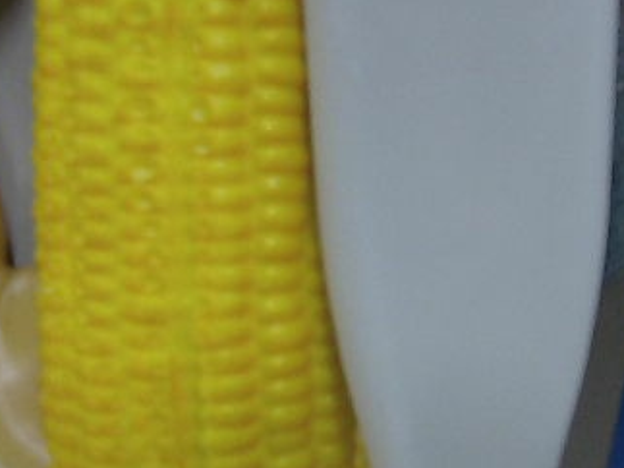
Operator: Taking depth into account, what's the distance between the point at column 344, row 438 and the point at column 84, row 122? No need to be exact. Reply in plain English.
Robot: The Euclidean distance from the point at column 344, row 438 to the point at column 84, row 122 measures 0.06 m.
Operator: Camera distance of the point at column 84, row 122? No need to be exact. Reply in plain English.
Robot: Seen from the camera, the point at column 84, row 122 lies at a depth of 0.12 m.
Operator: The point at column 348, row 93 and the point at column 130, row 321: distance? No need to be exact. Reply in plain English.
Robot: The vector from the point at column 348, row 93 to the point at column 130, row 321 has a length of 0.04 m.
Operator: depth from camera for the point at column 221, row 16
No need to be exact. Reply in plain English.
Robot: The point at column 221, row 16 sits 0.11 m from the camera.
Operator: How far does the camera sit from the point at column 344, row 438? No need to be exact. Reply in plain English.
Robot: Measured from the camera, the point at column 344, row 438 is 0.13 m away.
